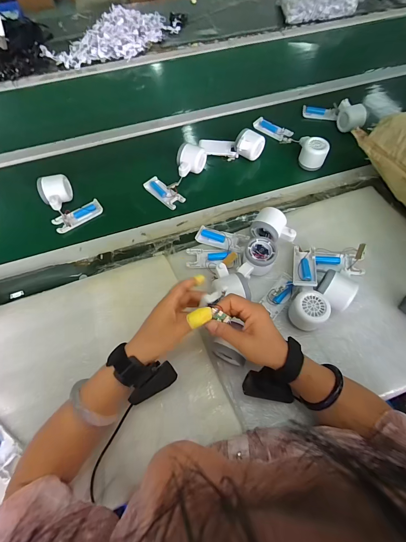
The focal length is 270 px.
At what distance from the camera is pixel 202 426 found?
1.327 feet

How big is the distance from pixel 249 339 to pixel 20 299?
1.424 ft

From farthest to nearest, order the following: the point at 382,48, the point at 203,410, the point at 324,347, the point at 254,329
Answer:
the point at 382,48
the point at 324,347
the point at 203,410
the point at 254,329

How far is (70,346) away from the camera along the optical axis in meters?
0.453

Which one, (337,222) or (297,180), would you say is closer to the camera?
(337,222)

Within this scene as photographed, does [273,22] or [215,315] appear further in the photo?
[273,22]

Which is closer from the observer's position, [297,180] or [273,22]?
[297,180]

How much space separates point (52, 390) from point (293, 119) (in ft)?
2.723

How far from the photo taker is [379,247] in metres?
0.544

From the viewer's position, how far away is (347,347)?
45.2 cm

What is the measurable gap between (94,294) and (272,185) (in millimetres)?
494

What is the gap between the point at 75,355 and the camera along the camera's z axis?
446 mm

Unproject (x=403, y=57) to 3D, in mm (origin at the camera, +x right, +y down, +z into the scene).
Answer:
(849, -900, 1128)

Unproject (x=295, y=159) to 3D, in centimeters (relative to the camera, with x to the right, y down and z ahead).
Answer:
(22.9, -27.8, 66.4)

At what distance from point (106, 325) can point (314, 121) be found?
730 millimetres

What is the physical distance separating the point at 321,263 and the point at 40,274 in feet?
1.806

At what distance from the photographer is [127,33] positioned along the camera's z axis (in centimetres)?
88.1

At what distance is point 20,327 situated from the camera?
0.474 metres

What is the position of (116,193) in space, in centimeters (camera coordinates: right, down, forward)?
(-20.1, -17.9, 61.5)

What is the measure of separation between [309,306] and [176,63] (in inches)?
34.42

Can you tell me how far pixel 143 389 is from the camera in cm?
38.3

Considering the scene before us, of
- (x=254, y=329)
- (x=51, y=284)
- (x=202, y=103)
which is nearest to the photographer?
(x=254, y=329)

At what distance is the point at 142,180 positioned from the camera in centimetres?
62.9
